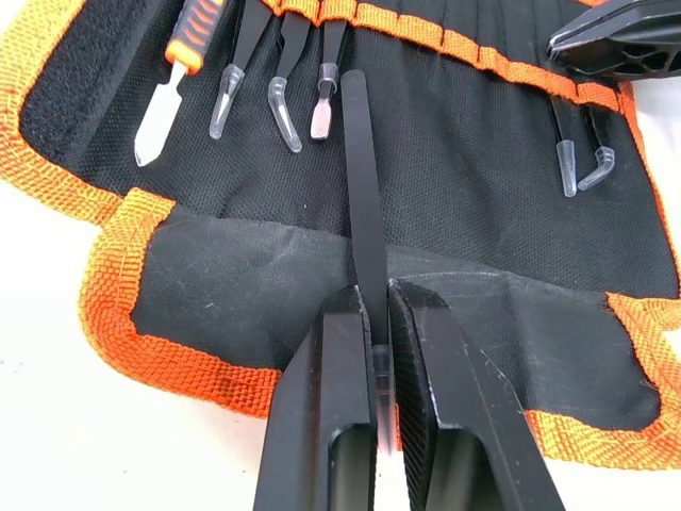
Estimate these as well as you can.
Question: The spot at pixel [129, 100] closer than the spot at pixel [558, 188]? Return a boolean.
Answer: True

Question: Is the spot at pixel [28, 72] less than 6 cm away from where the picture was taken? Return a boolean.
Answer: False

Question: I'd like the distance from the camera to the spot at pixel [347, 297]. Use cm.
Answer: Roughly 8.5 cm

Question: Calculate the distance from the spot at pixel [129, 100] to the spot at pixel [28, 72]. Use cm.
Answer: Roughly 2.6 cm

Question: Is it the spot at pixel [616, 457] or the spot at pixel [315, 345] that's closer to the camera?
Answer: The spot at pixel [315, 345]

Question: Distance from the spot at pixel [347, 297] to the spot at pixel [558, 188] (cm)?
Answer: Roughly 10.7 cm

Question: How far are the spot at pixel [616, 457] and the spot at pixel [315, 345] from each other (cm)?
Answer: Roughly 9.9 cm

